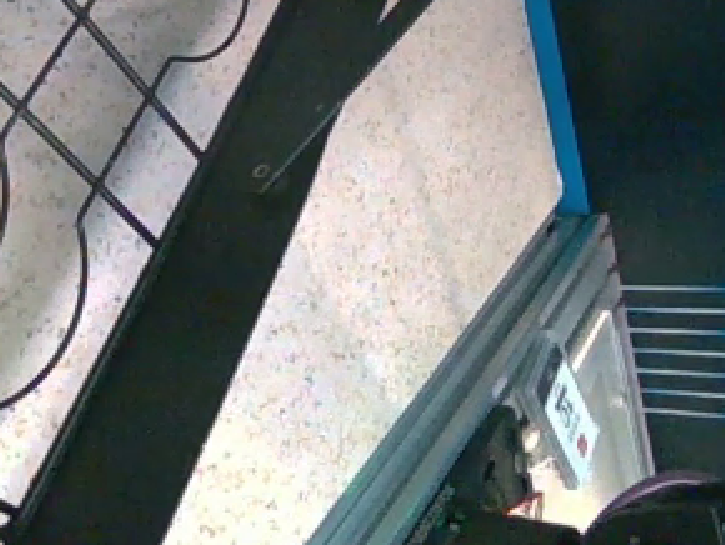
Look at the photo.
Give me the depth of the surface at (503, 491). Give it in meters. 0.565 m.
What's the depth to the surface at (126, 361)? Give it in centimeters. 28.1 cm.
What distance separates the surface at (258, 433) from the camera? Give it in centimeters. 39.0 cm.
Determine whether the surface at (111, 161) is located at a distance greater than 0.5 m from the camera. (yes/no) No.
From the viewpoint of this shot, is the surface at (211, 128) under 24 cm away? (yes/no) No.
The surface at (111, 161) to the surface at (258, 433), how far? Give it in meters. 0.134 m.
